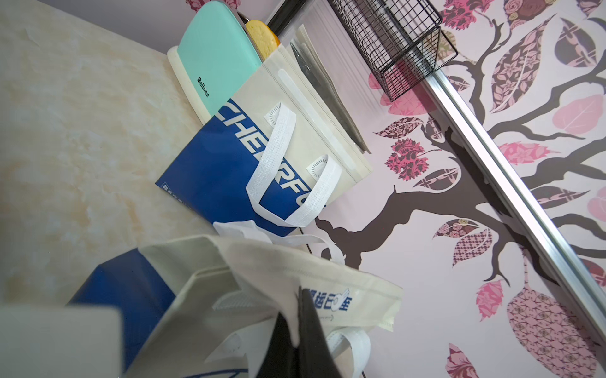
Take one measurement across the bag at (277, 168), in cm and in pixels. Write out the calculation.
Physical size ~ 17.1 cm
Edges: (217, 112), (321, 209)
Apparent size = sqrt((321 - 217)**2 + (209 - 112)**2) = 142 px
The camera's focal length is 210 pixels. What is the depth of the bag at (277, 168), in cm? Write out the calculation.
Depth = focal length * physical size / apparent size = 210 * 17.1 / 142 = 25.3 cm
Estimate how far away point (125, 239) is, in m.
0.28
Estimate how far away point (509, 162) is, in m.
0.38
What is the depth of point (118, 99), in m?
0.36
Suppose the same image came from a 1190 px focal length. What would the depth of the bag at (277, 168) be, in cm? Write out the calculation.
Depth = focal length * physical size / apparent size = 1190 * 17.1 / 142 = 143.3 cm
